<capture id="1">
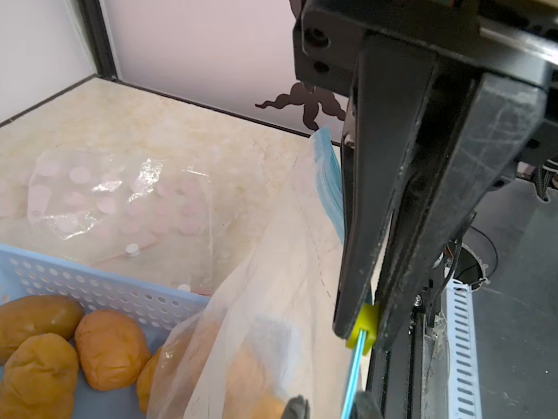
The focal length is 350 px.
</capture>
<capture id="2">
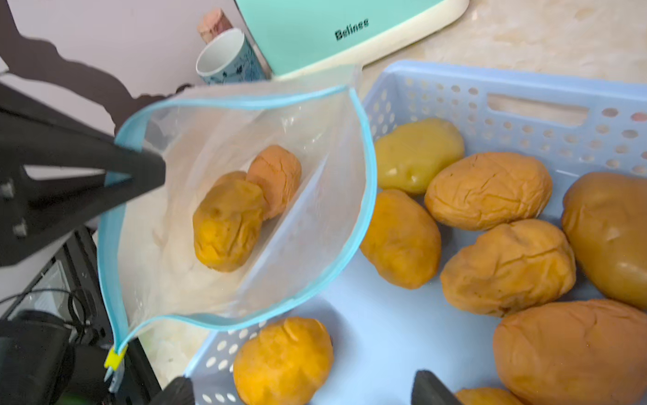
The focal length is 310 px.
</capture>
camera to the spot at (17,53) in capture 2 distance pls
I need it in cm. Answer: 42.3 cm
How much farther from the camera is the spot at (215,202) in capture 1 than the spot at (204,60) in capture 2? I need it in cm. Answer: 14.3 cm
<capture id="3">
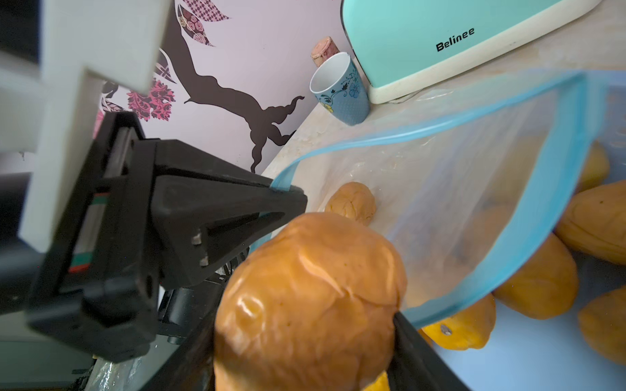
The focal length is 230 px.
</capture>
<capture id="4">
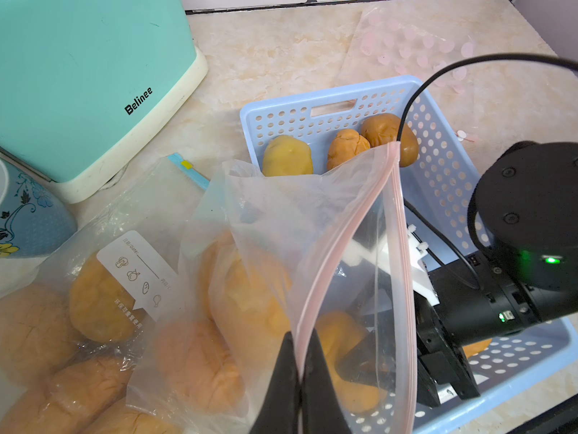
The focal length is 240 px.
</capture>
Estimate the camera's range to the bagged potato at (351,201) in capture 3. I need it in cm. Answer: 26.4 cm
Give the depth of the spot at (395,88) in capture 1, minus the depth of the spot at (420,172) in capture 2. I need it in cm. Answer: -19.8 cm
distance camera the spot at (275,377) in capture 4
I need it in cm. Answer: 7.3 cm
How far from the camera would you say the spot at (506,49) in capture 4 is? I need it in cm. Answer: 49.6 cm
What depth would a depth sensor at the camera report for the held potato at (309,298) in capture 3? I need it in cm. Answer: 7.4 cm
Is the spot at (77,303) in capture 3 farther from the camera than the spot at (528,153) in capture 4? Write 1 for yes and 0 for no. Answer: 0
